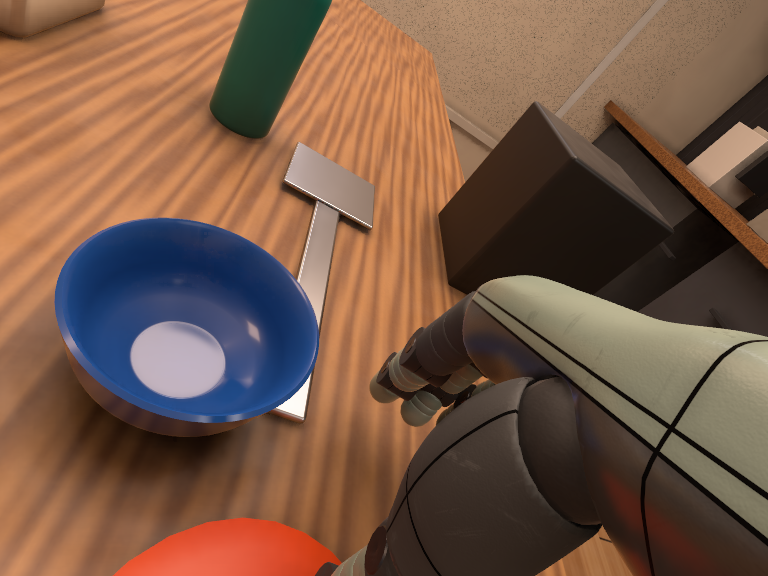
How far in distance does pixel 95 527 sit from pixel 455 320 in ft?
0.510

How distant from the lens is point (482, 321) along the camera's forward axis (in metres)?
0.132

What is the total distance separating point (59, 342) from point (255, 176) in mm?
211

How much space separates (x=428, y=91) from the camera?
90.9 centimetres

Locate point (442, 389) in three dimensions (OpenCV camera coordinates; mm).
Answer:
(31, 53, 233)

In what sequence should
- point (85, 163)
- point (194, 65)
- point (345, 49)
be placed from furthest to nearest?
point (345, 49) > point (194, 65) > point (85, 163)

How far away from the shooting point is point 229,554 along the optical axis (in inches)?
6.37

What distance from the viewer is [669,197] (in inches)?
82.93

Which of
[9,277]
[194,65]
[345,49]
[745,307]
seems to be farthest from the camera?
[745,307]

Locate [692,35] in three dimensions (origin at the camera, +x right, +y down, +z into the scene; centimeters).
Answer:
(165.9, -135.8, 238.9)

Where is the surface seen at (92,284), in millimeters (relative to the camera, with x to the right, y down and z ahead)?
(-127, -2, 194)

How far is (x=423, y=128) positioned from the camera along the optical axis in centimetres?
72.4

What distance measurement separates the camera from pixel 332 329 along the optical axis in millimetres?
305

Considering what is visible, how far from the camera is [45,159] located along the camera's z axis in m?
0.263

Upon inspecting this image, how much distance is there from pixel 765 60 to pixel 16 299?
3.456 metres

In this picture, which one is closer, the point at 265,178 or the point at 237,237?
the point at 237,237

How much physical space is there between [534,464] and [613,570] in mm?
1715

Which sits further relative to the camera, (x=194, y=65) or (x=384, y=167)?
(x=384, y=167)

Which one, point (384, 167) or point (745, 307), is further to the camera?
point (745, 307)

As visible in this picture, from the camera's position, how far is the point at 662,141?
277.6cm

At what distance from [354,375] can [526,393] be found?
8.02 inches

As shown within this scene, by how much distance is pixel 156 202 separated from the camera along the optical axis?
0.290 meters

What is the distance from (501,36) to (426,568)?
109.50 inches
